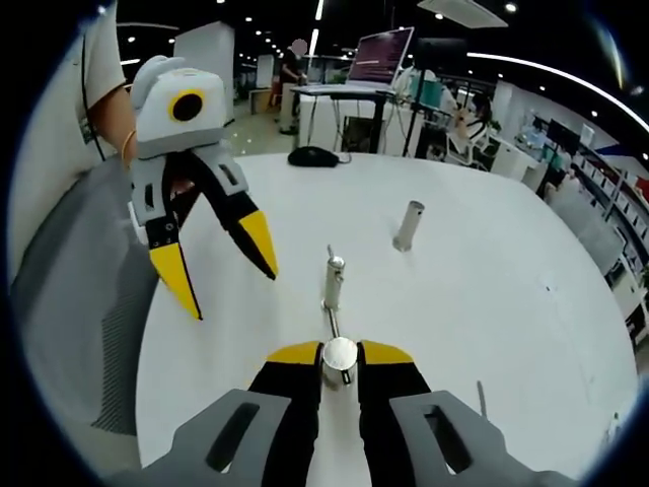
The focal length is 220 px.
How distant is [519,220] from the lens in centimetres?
39.5

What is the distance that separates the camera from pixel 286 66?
2200 millimetres

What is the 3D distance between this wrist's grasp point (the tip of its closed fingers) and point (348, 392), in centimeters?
5.7

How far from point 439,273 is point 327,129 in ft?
6.30

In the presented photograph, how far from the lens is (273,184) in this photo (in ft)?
1.21

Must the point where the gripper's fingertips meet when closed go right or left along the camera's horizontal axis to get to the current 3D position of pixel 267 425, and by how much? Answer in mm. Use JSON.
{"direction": "left", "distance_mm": 24}

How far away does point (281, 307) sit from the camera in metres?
0.20

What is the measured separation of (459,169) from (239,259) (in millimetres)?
655

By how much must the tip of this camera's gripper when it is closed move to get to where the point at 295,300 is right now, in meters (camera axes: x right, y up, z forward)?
(-0.043, 0.010, 0.079)

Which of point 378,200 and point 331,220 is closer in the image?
point 331,220

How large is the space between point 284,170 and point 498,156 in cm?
355.0

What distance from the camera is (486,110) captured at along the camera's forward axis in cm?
137.6

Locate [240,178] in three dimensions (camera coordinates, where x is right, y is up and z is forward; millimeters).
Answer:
(-75, 56, 153)

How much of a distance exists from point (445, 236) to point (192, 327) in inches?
13.82

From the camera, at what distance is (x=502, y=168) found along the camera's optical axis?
2393mm

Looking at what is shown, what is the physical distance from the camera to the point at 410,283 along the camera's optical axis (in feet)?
0.76

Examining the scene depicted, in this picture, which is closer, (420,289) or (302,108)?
(420,289)

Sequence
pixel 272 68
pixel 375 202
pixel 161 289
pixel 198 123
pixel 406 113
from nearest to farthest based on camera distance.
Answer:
pixel 198 123 → pixel 161 289 → pixel 375 202 → pixel 406 113 → pixel 272 68

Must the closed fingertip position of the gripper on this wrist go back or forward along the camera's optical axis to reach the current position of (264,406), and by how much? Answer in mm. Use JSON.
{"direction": "back", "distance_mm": 75}

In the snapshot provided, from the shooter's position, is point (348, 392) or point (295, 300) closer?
point (348, 392)

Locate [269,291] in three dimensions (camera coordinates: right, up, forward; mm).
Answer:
(-67, -44, 208)

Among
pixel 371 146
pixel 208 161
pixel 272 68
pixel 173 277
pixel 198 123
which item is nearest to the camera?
pixel 173 277

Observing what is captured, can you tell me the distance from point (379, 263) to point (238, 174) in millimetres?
180

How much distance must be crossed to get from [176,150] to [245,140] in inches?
134.89

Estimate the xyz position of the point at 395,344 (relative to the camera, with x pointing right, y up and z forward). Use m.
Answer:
(0.056, -0.088, 0.178)

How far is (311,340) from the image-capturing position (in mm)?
176

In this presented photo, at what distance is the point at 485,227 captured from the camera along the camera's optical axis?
13.41 inches
